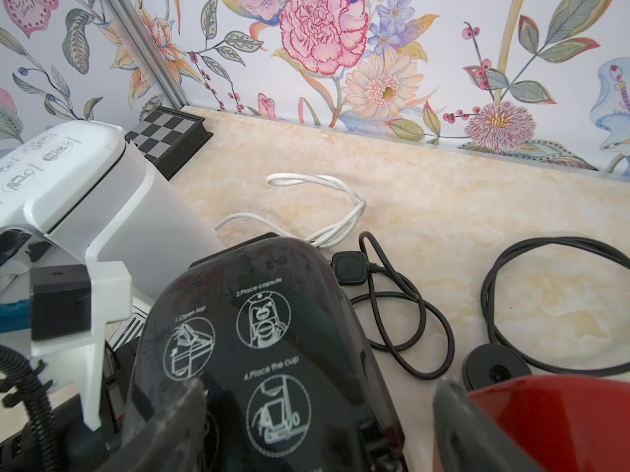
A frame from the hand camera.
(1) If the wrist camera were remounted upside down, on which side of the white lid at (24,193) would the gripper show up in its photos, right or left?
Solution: left
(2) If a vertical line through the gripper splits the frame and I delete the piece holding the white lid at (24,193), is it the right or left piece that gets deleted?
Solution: left
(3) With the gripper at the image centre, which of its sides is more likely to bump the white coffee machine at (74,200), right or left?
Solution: left
